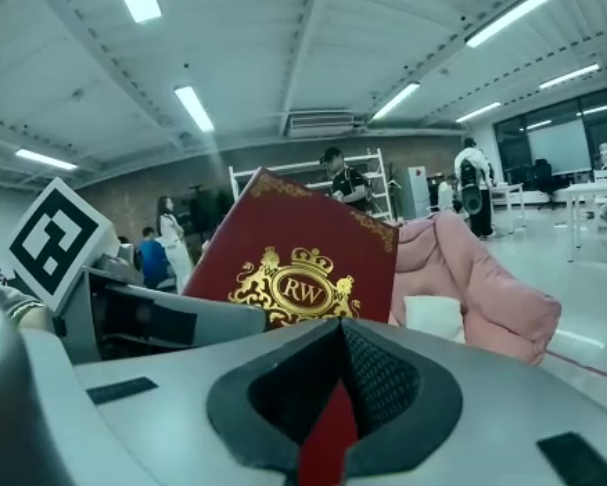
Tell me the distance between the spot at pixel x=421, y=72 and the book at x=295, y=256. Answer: ~364 cm
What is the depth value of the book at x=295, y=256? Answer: It's 19 cm away.
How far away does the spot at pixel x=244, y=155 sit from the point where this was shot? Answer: Estimated at 405 cm.
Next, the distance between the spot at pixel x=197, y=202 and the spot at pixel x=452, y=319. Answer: Just about 409 cm.
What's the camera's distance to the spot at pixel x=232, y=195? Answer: Depth: 377 cm.
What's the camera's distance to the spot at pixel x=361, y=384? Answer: Looks like 9 cm.
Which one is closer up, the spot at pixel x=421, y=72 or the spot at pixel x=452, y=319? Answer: The spot at pixel x=452, y=319 is nearer the lens.
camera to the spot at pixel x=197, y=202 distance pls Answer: It's roughly 373 cm from the lens.
